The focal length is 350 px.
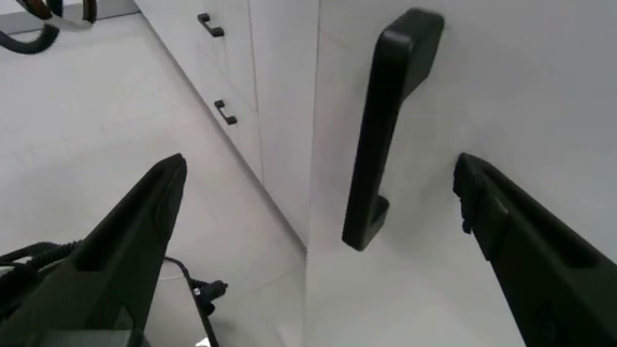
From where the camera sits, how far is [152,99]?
4.040 ft

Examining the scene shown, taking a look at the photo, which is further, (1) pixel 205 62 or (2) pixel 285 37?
(1) pixel 205 62

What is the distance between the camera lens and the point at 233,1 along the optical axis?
1.902 feet

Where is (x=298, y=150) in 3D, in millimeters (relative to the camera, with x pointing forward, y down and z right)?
(558, -35, -18)

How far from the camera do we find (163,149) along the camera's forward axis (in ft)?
3.478

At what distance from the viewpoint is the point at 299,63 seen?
0.452 m

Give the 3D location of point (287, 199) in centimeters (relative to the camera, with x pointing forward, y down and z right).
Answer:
(70.0, 5.2, -4.4)

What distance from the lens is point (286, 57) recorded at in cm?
48.1

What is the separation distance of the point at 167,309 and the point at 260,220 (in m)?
0.396

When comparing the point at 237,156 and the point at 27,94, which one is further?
the point at 27,94

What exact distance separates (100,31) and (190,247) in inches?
52.20

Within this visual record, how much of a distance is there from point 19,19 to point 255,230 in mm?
1516

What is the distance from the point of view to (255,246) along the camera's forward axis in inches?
32.67

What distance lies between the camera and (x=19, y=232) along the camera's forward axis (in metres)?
0.871

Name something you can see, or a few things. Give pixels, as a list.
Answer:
- black handle (386, 131)

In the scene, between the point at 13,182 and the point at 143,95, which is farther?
the point at 143,95

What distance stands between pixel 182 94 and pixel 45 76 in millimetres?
614

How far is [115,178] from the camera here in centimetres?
98.5
